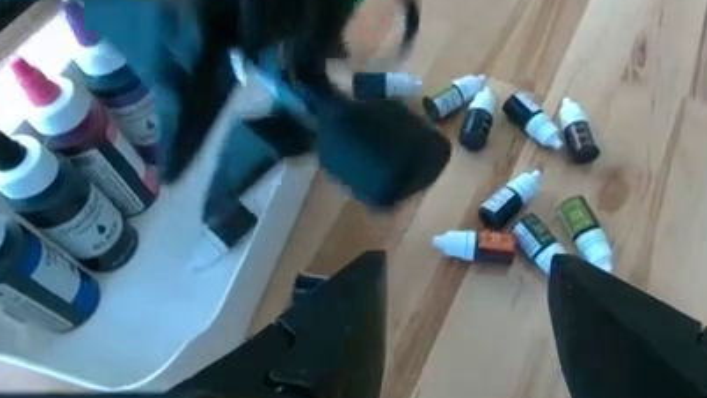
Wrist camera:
Relative to the gripper, the dark food coloring bottle at x=53, y=196 is on the left.
Keeping the gripper fixed, to line up with it the white cap at x=21, y=184 would have to be pushed in this view to the right.
